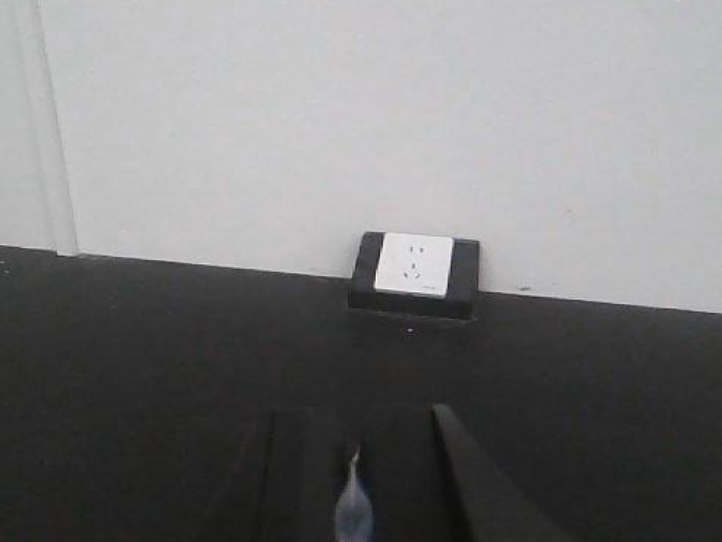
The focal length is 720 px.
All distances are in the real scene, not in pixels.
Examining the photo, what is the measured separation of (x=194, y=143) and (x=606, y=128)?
19.71 inches

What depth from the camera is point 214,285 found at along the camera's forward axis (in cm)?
92.3

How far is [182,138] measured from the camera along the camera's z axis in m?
0.931

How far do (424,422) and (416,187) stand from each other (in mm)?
786

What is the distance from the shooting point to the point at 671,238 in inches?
33.16

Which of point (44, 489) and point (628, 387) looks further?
point (628, 387)

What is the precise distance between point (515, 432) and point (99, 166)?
65.7cm

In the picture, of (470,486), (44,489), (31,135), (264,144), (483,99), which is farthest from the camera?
(31,135)

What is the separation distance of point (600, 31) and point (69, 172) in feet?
2.278

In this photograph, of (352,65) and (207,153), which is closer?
(352,65)

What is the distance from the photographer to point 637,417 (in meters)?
0.653

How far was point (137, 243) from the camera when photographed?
1.006 m

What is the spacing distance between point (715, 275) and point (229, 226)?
0.598 metres

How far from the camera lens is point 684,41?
0.761 meters

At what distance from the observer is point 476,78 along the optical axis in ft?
2.695

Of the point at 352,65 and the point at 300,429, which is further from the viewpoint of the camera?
the point at 352,65

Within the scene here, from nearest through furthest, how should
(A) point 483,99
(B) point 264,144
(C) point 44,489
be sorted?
(C) point 44,489
(A) point 483,99
(B) point 264,144

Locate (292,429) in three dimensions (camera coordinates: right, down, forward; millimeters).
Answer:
(-10, 24, 109)

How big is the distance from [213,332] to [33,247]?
16.18 inches

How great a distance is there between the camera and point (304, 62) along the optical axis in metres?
0.858

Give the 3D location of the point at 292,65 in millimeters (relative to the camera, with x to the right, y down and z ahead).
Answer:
(-81, -245, 863)

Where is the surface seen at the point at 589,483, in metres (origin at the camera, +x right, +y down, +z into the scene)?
(0.176, 0.165, 0.567)

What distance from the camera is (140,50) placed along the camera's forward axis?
898 millimetres
